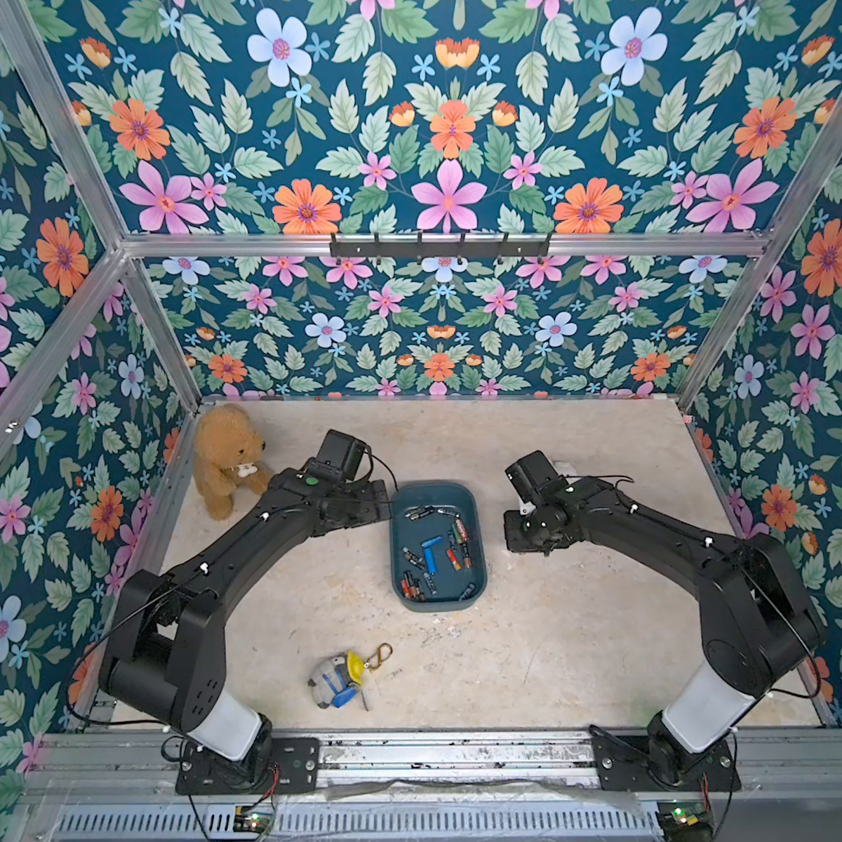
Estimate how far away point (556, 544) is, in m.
0.83
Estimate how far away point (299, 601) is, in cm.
91.7
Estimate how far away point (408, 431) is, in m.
1.17
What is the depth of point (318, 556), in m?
0.97
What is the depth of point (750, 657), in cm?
46.2
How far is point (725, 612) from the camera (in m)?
0.47
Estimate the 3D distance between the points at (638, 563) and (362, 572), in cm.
51.3
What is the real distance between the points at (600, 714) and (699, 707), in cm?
24.7
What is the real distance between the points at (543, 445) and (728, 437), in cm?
39.4
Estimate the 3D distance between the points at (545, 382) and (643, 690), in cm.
68.5
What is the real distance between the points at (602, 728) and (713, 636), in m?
0.37
